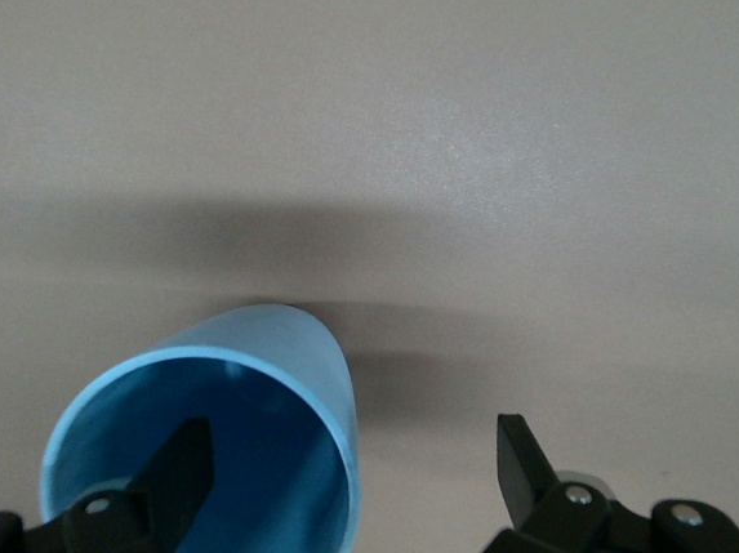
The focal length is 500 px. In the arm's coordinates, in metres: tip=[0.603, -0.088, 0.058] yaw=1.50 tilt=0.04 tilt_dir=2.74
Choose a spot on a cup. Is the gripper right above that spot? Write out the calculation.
Cup: at (249, 380)
Spot straight below the gripper: (354, 427)
Offset right in the picture ~ -0.050 m
Offset up in the picture ~ -0.005 m (as if seen from straight overhead; perspective puts the point's pixel above the landing spot)
Picture right, in the arm's axes = (cos(yaw), sin(yaw)) = (cos(1.50), sin(1.50)) = (0.071, 0.997)
Picture up, in the arm's axes = (-sin(yaw), cos(yaw)) = (-0.997, 0.071)
Move = offset right * picture right + offset up * picture up = -0.050 * (0.071, 0.997) + (-0.005) * (-0.997, 0.071) = (0.001, -0.050) m
New position = tip + move = (0.603, -0.088) + (0.001, -0.050) = (0.604, -0.138) m
Length of the move = sqrt(0.001**2 + (-0.050)**2) = 0.050 m
Lined up (within 0.02 m)? 0.050 >= 0.02, so no
